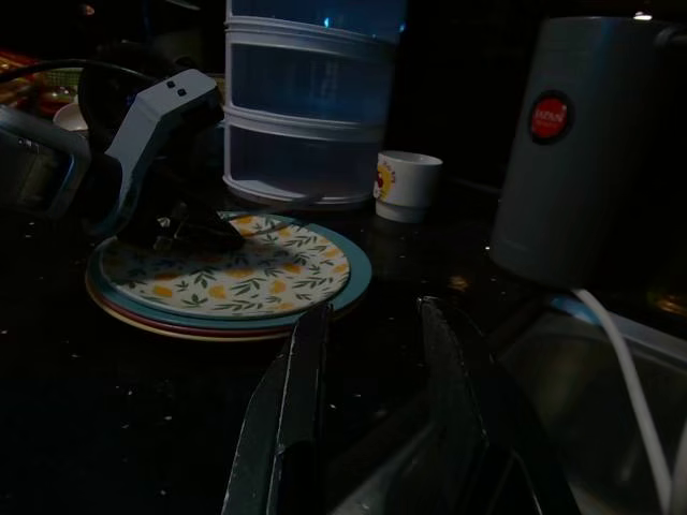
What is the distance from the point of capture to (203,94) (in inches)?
11.39

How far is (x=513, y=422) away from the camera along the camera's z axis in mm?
68

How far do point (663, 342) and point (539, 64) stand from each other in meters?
0.27

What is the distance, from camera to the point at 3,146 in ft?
0.76

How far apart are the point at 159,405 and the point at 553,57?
39.3 centimetres

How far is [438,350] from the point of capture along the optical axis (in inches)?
3.64

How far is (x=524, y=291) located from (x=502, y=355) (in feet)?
0.33

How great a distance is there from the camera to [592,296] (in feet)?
1.37

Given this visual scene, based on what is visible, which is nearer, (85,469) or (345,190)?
(85,469)

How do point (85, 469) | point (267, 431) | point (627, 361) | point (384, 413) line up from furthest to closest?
point (627, 361), point (384, 413), point (85, 469), point (267, 431)

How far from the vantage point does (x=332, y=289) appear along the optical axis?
290 mm

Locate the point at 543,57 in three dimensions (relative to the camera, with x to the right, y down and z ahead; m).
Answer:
(0.176, -0.165, 0.368)

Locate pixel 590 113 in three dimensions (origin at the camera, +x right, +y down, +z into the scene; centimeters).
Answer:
(21.4, -11.5, 36.2)

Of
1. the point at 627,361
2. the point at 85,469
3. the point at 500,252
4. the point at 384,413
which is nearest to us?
the point at 85,469

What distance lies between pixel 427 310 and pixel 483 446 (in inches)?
1.65

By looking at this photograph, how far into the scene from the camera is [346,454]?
216 mm

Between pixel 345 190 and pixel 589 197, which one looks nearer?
pixel 589 197

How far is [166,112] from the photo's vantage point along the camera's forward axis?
27.2 centimetres

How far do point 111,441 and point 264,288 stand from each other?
12.5cm

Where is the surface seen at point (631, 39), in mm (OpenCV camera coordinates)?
(228, -163, 331)

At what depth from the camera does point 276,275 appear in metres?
0.31

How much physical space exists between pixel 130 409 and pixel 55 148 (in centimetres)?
15.3

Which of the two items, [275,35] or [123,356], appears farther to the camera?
[275,35]
